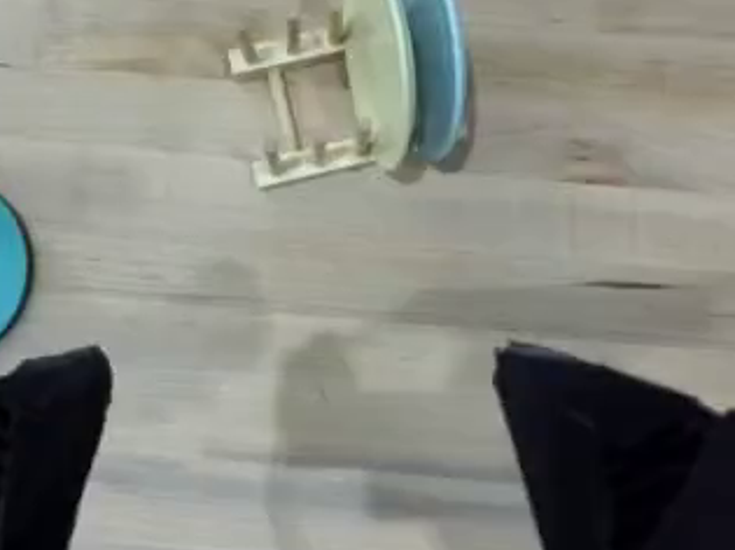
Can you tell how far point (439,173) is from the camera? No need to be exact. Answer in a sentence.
It's roughly 515 millimetres from the lens.
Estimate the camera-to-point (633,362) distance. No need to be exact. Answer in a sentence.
It's roughly 511 millimetres from the lens.
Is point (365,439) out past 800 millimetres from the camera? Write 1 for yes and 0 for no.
0
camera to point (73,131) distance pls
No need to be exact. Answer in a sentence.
It's about 507 millimetres away.
